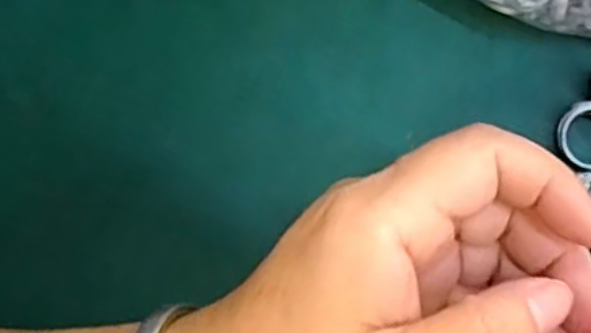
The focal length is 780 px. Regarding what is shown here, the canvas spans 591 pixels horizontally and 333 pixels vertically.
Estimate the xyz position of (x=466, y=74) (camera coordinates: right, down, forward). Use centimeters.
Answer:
(6.7, -3.6, 30.2)

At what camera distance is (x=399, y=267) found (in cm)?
19.1

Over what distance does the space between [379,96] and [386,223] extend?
122 millimetres

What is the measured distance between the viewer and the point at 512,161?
0.194m

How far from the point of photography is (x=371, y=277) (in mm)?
188

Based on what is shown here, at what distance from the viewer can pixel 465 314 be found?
196 millimetres

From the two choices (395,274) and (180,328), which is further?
(180,328)

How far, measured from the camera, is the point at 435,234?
7.65 inches

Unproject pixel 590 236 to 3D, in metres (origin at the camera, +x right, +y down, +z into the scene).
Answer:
(0.077, 0.019, 0.200)

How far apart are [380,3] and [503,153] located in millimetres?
136

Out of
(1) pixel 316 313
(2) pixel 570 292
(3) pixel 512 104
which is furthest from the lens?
(3) pixel 512 104

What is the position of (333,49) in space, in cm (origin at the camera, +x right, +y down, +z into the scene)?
(1.5, -4.7, 31.0)

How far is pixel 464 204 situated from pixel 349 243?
0.101ft

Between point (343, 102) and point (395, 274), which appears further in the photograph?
point (343, 102)

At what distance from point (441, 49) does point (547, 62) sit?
0.042 m

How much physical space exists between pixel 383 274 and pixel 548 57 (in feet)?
0.494

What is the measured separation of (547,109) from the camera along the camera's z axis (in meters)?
0.292

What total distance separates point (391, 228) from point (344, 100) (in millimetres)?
122

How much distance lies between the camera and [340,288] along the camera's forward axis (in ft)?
0.615

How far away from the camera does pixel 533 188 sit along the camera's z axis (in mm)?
197

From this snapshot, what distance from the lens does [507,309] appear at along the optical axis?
0.197m

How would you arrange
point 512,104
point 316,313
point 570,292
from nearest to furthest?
point 316,313, point 570,292, point 512,104
